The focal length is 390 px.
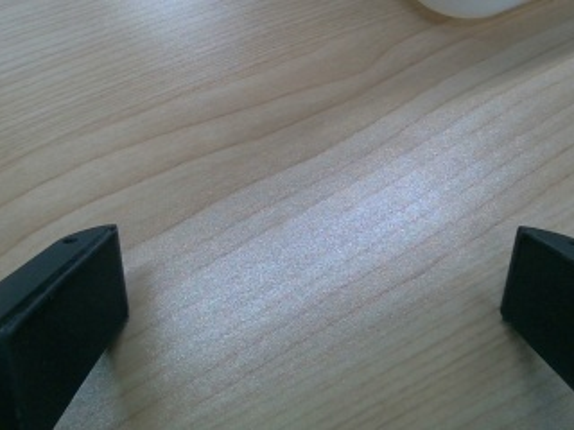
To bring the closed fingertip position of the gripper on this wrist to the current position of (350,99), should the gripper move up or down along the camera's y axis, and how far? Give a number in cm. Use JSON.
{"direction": "up", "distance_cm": 4.6}

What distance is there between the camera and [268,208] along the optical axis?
4.34 inches

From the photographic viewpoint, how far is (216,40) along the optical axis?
13.9cm

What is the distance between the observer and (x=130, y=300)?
99 millimetres

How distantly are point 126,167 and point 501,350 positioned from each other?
0.370 ft

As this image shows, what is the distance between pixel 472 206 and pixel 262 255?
0.200 ft

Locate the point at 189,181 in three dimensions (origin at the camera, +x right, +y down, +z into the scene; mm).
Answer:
(-29, -10, 114)

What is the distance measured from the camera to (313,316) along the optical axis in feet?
0.320

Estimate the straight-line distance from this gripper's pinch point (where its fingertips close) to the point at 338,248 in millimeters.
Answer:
10

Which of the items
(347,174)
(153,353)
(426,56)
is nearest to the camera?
(153,353)

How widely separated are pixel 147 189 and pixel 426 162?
0.083m

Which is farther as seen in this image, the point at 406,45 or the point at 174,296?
the point at 406,45

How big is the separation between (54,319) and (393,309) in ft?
0.244

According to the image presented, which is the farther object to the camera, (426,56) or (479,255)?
(426,56)

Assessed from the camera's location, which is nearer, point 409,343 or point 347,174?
point 409,343

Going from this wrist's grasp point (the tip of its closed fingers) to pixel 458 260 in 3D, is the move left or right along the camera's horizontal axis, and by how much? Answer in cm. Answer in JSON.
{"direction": "right", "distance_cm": 3.8}

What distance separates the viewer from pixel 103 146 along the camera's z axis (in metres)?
0.119

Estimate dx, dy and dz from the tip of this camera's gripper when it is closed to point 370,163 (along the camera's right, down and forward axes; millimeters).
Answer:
(17, -23, 3)

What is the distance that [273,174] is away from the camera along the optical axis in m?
0.115

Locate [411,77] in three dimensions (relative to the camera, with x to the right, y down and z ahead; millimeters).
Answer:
(42, -47, 132)

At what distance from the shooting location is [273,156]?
0.387 ft

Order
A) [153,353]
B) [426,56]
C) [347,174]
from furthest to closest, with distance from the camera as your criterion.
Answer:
[426,56] → [347,174] → [153,353]

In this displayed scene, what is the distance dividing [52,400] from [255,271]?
53mm

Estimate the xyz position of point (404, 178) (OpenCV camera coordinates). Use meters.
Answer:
(0.035, -0.011, 0.115)

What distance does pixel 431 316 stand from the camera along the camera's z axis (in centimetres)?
9.8

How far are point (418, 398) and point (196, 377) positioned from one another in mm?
52

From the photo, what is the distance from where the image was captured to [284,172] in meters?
0.116
